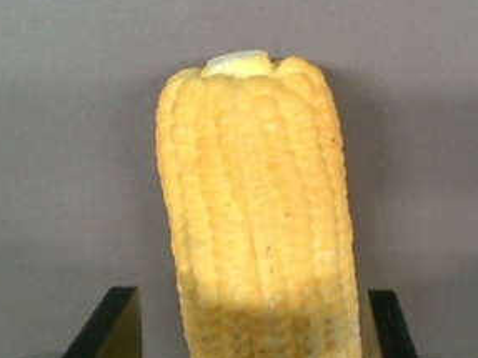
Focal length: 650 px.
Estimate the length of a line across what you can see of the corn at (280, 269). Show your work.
True size ≈ 4.8 cm
Edges: (177, 282), (354, 261)
Size in pixels = √((354 − 177)² + (282 − 261)²) = 178 px
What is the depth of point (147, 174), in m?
0.21
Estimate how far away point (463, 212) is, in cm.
20.3
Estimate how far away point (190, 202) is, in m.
0.16
